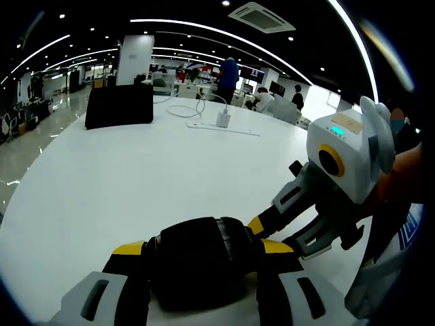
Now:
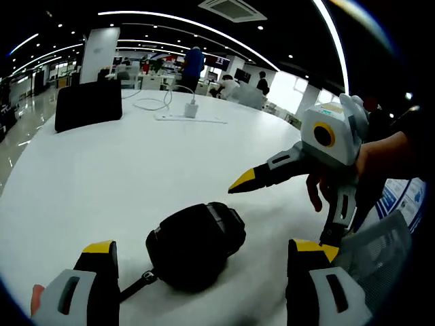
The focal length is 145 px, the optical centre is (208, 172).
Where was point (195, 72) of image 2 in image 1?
[230, 83]
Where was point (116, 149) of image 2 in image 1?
[142, 151]
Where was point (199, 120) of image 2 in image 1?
[231, 130]
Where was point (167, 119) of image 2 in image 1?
[199, 127]
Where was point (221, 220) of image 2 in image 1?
[229, 239]
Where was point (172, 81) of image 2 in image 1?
[208, 91]
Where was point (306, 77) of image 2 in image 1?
[339, 91]
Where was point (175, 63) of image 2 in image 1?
[210, 73]
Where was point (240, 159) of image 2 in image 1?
[270, 174]
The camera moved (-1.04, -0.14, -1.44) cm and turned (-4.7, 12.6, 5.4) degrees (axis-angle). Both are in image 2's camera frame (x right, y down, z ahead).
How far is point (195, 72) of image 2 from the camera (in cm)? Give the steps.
In image 1: (230, 83)
Lens distortion: too large to triangulate
Estimated depth ≈ 242.7 cm
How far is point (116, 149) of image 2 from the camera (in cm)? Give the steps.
In image 1: (142, 151)
Lens distortion: too large to triangulate
Estimated depth ≈ 25.0 cm
